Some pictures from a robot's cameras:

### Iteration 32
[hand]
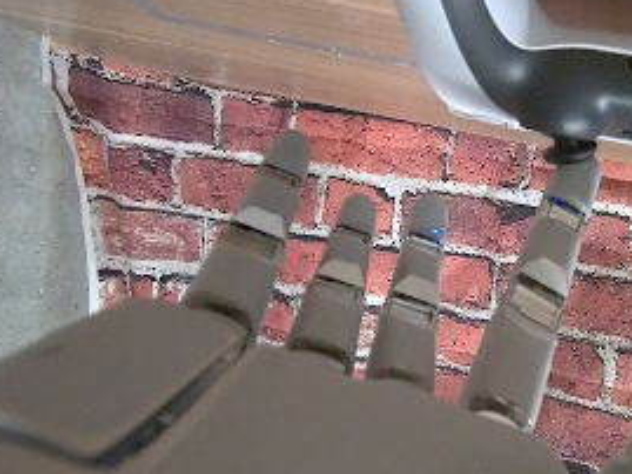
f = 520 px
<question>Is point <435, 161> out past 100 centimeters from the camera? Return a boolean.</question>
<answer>False</answer>

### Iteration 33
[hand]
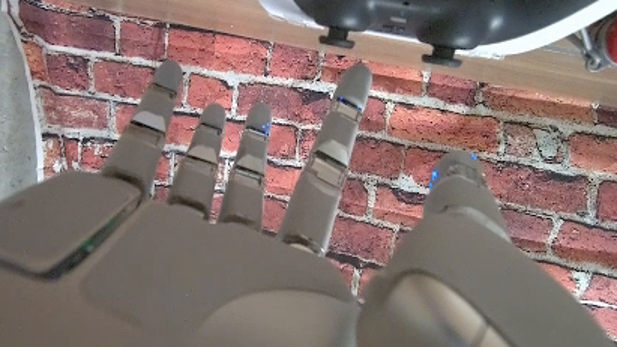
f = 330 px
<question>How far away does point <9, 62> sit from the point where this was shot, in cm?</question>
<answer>46.4</answer>
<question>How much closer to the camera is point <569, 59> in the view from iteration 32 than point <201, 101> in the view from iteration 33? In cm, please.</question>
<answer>45.5</answer>
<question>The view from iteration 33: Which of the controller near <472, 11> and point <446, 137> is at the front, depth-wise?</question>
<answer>controller near <472, 11></answer>
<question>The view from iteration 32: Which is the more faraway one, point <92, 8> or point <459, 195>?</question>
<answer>point <459, 195></answer>
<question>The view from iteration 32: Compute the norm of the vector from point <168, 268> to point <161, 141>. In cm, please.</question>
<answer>14.4</answer>
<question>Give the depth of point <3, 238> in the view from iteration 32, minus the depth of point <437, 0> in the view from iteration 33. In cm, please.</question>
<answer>45.3</answer>
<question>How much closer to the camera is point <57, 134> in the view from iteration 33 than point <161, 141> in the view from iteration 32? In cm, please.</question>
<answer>20.6</answer>
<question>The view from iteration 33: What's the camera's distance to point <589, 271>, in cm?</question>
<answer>60.2</answer>
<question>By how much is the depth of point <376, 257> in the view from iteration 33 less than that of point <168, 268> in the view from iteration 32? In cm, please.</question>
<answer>10.1</answer>
